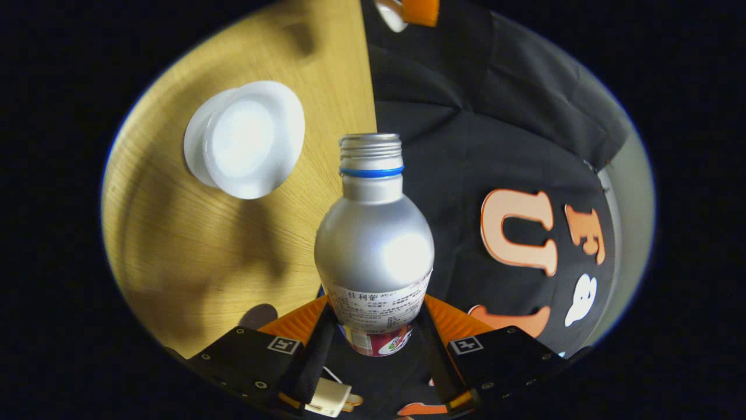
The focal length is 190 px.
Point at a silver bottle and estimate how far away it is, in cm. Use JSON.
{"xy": [374, 245], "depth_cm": 7.2}
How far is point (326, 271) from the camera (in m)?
0.079
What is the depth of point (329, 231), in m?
0.080
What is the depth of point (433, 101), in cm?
47.4
